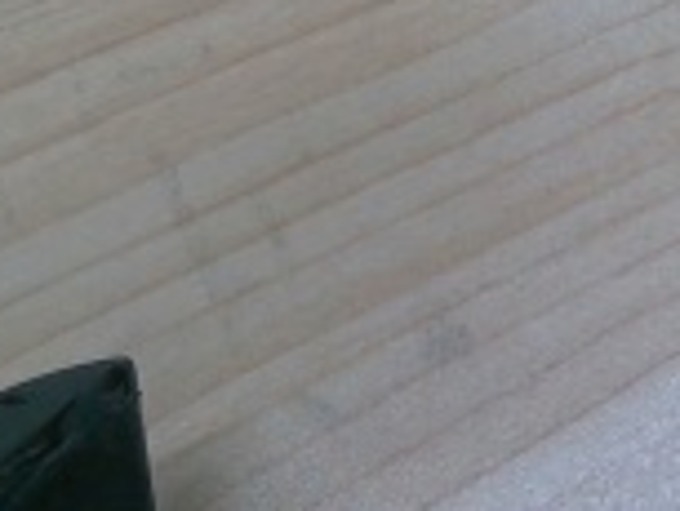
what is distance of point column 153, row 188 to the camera ~126 millimeters
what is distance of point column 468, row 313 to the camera ~109 millimeters
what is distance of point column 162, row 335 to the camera ~115 millimeters
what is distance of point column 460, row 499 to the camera ~98 millimeters
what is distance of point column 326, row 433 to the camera ~105 millimeters
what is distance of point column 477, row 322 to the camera ~108 millimeters
